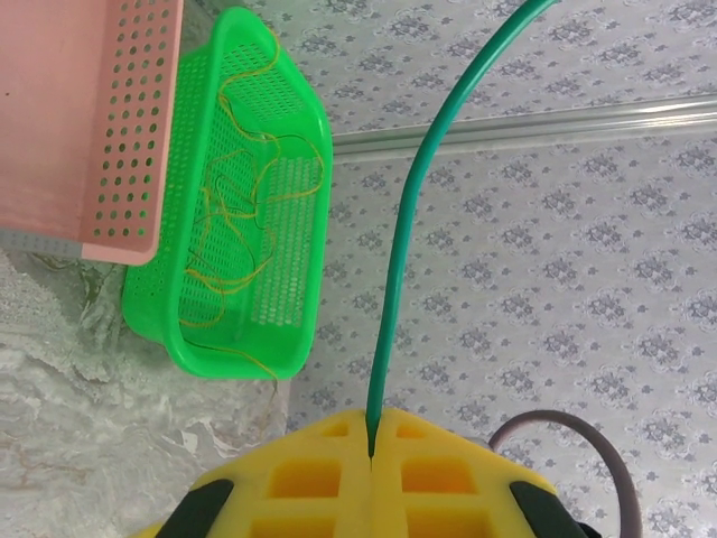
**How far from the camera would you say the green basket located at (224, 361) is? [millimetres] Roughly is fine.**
421 mm

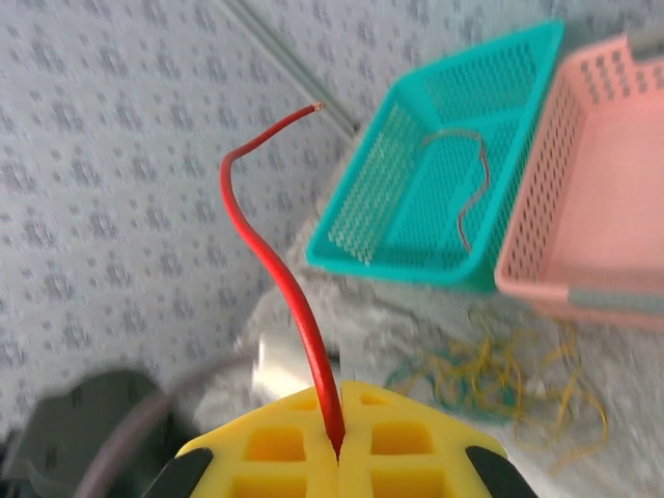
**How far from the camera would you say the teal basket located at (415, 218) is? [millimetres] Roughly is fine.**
597 mm

